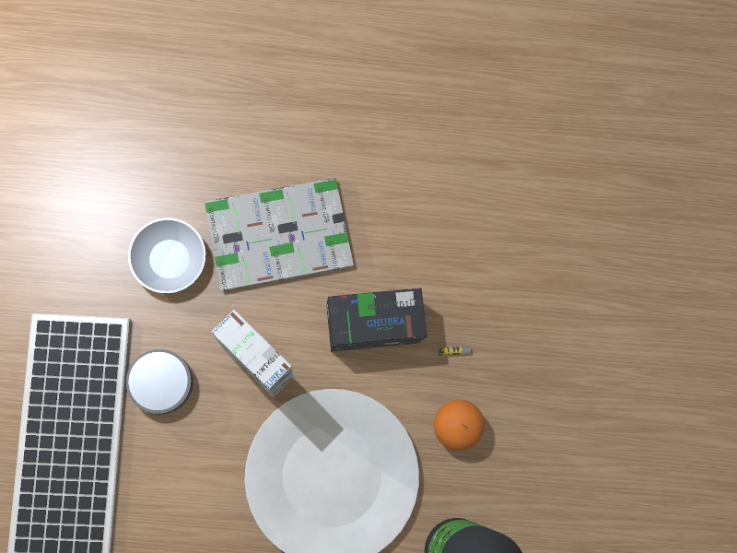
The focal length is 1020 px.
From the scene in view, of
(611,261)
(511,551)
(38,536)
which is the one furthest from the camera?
(611,261)

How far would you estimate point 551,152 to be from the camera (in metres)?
1.477

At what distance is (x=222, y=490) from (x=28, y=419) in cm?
27.3

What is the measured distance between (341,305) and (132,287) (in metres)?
0.298

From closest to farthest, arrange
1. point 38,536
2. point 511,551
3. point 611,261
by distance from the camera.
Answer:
1. point 511,551
2. point 38,536
3. point 611,261

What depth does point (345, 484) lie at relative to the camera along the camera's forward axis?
137.4cm

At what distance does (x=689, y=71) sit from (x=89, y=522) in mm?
1058

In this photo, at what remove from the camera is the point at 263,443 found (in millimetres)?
1365

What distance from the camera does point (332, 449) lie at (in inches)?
54.38

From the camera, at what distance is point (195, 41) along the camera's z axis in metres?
1.471

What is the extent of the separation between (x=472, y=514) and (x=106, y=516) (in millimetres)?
484

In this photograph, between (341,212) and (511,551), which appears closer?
(511,551)

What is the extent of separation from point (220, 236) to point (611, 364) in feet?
1.874

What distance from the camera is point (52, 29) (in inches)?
57.48

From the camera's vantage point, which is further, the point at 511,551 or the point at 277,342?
the point at 277,342

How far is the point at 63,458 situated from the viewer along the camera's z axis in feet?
4.409

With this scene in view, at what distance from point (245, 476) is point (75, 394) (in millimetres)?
250

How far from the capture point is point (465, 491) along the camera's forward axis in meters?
1.387

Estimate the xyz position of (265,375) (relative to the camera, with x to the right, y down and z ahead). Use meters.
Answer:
(-0.122, 0.118, 1.217)

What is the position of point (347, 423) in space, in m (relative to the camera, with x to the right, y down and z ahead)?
(-0.028, 0.199, 1.386)

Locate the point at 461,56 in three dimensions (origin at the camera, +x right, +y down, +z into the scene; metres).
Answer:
(0.135, -0.320, 1.493)

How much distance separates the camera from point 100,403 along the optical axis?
1362mm
